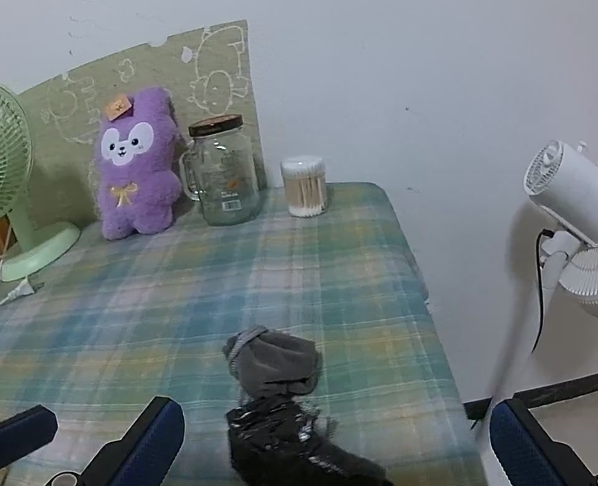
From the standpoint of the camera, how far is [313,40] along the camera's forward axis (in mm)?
513

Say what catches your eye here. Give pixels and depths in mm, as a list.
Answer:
- black bag (307, 466): 160 mm

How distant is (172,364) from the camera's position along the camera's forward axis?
28.7 cm

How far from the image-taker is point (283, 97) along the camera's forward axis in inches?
21.82

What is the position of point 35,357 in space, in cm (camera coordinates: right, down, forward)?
(-27.8, 10.6, 31.7)

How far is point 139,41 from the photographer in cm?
50.9

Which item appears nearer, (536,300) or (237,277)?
(237,277)

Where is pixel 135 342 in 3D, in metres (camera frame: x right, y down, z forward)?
(-0.150, 0.086, 0.319)

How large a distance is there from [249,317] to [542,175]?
0.423 m

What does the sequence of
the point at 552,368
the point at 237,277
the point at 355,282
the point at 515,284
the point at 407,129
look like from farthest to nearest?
the point at 552,368 > the point at 515,284 > the point at 407,129 > the point at 237,277 > the point at 355,282

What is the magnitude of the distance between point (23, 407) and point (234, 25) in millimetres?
546

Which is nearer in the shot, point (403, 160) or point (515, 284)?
point (403, 160)

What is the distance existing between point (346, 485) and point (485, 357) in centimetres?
76.7

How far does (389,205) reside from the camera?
53.5 cm

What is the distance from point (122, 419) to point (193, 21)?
532 millimetres

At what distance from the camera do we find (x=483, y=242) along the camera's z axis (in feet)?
2.141

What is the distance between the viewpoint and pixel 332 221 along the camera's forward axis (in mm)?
483

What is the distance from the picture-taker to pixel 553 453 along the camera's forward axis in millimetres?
65
